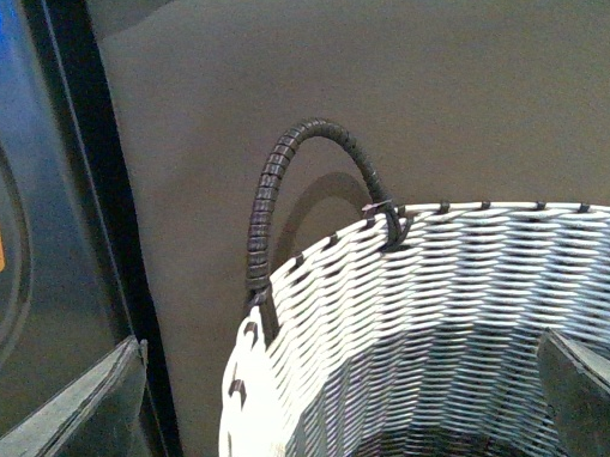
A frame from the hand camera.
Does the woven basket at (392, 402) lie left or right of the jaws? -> right
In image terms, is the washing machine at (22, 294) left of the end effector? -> yes
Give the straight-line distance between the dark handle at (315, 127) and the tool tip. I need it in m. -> 0.197
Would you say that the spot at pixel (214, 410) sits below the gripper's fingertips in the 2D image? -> yes
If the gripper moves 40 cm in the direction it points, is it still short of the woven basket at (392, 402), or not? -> no
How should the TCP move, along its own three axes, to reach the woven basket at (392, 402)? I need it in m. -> 0.087 right / 0.288 down / 0.234 forward
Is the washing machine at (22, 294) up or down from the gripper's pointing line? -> down
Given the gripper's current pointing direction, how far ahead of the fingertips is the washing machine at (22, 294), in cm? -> 24.1
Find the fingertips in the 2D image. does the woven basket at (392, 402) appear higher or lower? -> lower
